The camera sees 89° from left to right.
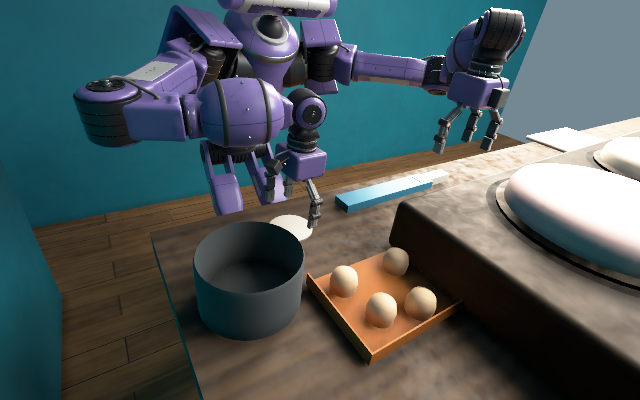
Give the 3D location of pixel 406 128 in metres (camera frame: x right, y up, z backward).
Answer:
(0.875, 0.723, -3.290)

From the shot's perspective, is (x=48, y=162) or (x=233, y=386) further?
(x=48, y=162)

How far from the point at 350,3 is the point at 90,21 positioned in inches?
62.89

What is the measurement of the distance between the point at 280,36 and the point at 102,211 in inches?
71.79

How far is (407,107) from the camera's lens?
3145 mm

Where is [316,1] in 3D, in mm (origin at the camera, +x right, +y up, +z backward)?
(-9, 519, -849)

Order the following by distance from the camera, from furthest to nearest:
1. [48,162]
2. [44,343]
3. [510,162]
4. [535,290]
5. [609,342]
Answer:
[48,162] > [510,162] > [44,343] > [535,290] > [609,342]

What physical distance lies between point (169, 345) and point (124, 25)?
1592mm

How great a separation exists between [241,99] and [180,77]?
24.0 centimetres

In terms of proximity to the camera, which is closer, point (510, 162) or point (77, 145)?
point (510, 162)

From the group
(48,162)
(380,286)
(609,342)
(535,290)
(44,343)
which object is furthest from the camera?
(48,162)

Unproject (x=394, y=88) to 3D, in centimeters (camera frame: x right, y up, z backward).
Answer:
(67.1, 100.4, -292.9)

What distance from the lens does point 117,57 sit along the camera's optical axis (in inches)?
68.07

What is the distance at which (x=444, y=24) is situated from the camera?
9.435ft

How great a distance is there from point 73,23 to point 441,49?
2.778 m

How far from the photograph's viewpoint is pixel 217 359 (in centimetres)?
50.9

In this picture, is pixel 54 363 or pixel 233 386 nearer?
pixel 233 386

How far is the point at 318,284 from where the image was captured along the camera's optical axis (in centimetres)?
66.1

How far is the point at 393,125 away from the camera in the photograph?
3.163 m

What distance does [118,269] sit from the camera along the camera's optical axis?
1710mm

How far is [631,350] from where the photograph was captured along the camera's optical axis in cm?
44.8

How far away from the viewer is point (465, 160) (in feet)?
4.359

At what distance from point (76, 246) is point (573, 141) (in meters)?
2.712
